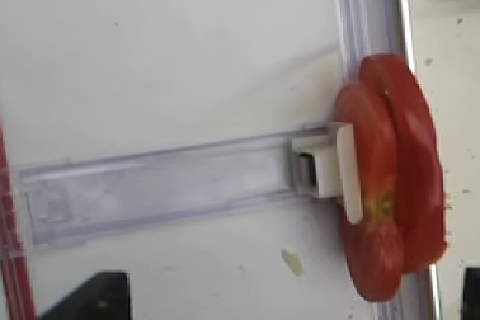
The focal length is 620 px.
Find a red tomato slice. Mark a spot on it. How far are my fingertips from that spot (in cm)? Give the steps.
Where the fingertips would meet: at (298, 313), depth ~ 12.1 cm
Red tomato slice: at (386, 73), depth ~ 24.8 cm
Forward = object depth - fingertip depth = 24.8 - 12.1 = 12.7 cm
Right of the fingertips ~ 3.6 cm
Down from the fingertips ~ -6.6 cm
Straight-line distance = sqrt(forward**2 + right**2 + down**2) = sqrt(12.7**2 + 3.6**2 + (-6.6)**2) = 14.8 cm
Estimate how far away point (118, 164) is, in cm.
27.7
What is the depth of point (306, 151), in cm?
26.3
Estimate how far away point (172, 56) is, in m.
0.278
